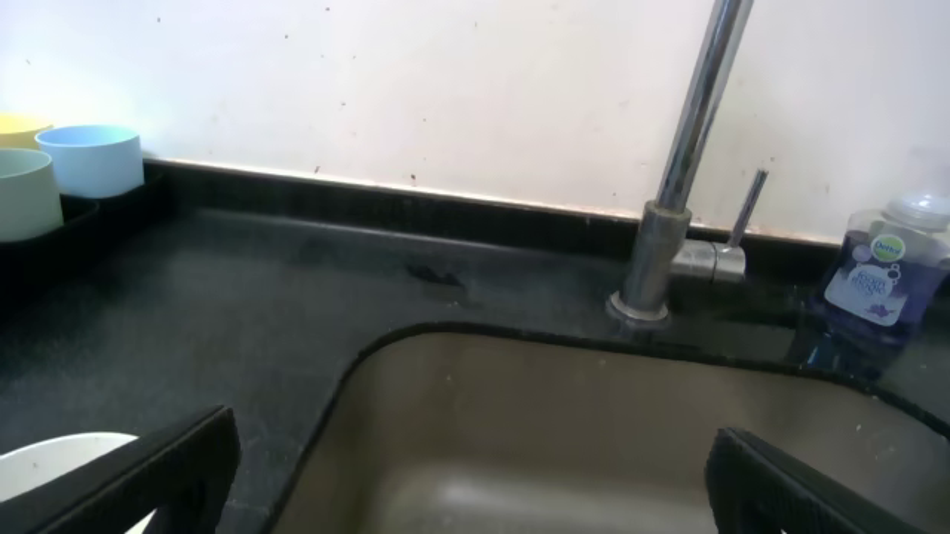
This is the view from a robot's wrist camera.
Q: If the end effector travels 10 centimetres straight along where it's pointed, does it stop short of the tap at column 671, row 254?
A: yes
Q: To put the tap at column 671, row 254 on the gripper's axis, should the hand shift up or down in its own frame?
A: down
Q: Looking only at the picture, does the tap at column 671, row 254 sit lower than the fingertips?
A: no
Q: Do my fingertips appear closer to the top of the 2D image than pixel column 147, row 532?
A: yes
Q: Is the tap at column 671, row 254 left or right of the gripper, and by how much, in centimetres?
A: right by 15 centimetres
